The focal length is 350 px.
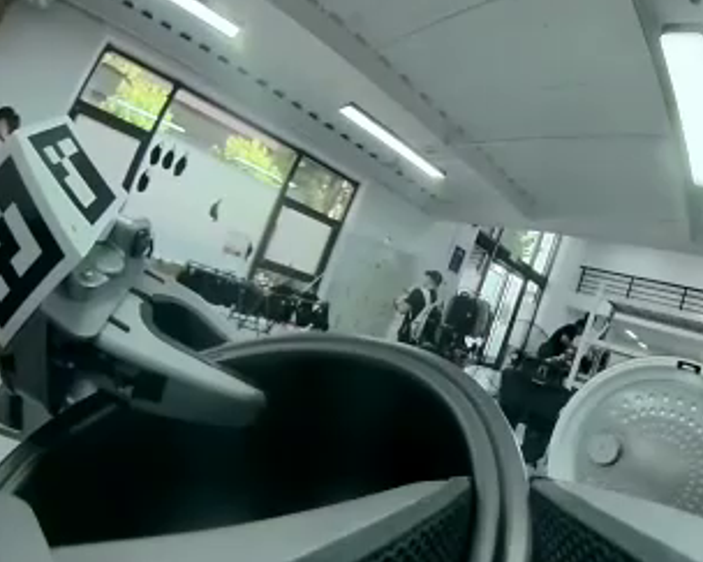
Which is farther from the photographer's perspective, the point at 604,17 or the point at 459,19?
the point at 459,19

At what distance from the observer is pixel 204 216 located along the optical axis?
4.13 m

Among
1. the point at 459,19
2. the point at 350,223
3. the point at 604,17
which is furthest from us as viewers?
the point at 350,223

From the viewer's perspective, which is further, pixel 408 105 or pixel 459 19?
pixel 408 105

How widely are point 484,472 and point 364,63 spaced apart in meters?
2.97

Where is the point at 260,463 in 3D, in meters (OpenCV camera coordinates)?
(-0.055, 0.096, 0.188)

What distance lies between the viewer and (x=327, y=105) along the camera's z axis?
370.7 cm

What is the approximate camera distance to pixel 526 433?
2.11 m

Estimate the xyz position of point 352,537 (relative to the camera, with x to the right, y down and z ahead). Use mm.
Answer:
(-4, 56, 70)

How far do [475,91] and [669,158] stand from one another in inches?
60.86

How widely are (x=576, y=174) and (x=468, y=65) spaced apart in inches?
56.68

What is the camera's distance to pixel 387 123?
3.36 meters

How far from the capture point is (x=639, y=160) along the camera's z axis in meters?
1.93

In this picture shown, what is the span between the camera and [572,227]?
3296mm

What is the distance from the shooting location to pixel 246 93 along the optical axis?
3839 millimetres

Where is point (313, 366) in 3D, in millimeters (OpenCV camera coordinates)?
(-20, 42, 179)

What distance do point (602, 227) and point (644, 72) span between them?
6.906 ft

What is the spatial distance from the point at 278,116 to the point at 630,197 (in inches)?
151.24

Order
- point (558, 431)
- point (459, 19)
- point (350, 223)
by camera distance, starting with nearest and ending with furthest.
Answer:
point (558, 431) < point (459, 19) < point (350, 223)

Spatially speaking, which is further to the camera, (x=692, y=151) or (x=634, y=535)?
(x=692, y=151)

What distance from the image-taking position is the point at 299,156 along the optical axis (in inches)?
174.16

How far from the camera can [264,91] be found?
3880 millimetres

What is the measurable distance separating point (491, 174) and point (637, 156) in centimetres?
157.2
